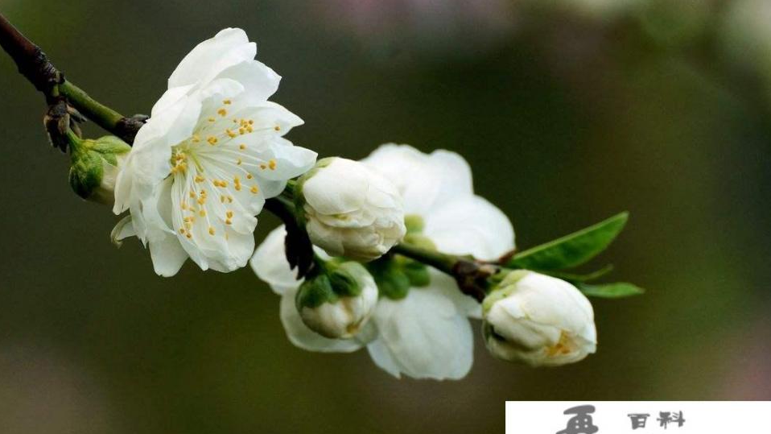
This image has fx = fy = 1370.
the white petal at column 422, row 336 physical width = 0.02 m.
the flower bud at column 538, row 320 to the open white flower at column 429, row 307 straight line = 0.03 m.
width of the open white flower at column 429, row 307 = 0.04 m.
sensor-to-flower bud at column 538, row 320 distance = 0.21 m.
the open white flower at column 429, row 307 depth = 0.24 m.
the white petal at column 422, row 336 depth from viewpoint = 0.23 m.
